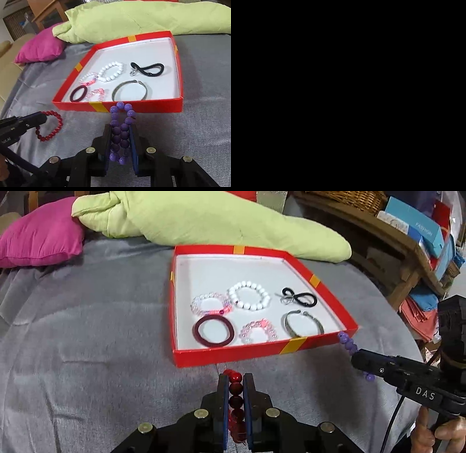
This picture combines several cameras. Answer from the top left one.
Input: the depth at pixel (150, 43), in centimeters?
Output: Around 32.3 centimeters.
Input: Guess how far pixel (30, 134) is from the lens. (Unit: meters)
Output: Around 0.254 meters.
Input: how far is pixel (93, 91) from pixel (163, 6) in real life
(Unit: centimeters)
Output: Around 37.2 centimeters.
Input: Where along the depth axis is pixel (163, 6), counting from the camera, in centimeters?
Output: Around 31.1 centimeters.
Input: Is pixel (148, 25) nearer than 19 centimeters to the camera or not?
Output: Nope.
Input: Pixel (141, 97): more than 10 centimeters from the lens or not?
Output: Yep.
